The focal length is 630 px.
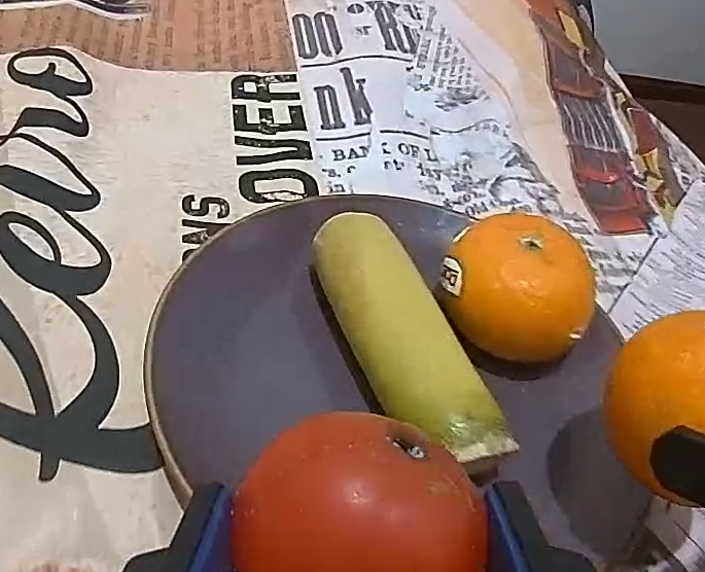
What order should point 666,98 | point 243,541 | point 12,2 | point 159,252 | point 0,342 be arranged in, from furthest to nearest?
point 666,98 > point 12,2 > point 159,252 > point 0,342 > point 243,541

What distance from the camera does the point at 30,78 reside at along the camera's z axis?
321mm

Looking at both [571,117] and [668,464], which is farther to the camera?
[571,117]

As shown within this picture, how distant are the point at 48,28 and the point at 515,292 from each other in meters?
0.326

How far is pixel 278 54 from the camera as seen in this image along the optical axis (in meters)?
0.400

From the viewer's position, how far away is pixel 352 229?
0.810 ft

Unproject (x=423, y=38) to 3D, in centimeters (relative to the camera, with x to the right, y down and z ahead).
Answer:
(5.0, -17.7, 42.7)

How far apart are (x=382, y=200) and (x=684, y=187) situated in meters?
0.245

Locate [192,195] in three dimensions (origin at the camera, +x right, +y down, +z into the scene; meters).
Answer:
(-0.077, -0.044, 0.298)

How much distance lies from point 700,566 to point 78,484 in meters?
0.232

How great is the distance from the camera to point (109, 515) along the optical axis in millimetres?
181

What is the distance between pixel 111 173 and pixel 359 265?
149 mm

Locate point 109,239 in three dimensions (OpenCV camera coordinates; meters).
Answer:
(-0.109, -0.022, 0.270)

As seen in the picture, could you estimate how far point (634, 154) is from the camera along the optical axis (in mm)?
410

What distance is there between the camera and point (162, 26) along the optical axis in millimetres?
395

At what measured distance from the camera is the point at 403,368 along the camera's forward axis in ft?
0.683

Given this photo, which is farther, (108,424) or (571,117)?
(571,117)

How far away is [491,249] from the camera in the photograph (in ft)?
0.781

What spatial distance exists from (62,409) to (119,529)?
1.94 inches

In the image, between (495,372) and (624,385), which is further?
(495,372)

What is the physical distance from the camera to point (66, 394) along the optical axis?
208 mm

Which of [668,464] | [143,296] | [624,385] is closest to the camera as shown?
[668,464]

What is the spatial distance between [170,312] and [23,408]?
65mm
